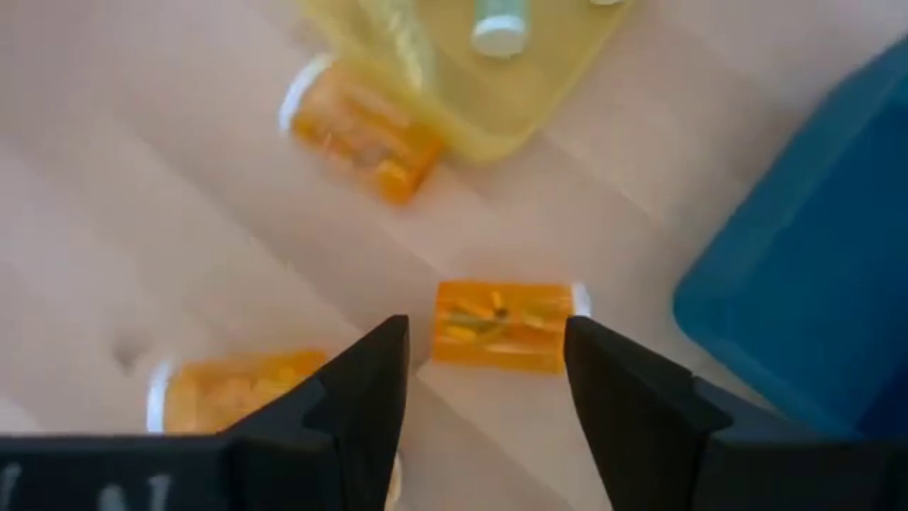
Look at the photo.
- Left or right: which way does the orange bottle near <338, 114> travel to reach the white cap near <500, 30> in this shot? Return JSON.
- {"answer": "right"}
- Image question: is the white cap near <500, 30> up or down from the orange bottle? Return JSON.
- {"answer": "up"}
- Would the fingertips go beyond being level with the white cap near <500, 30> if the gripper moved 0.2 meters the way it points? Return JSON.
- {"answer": true}
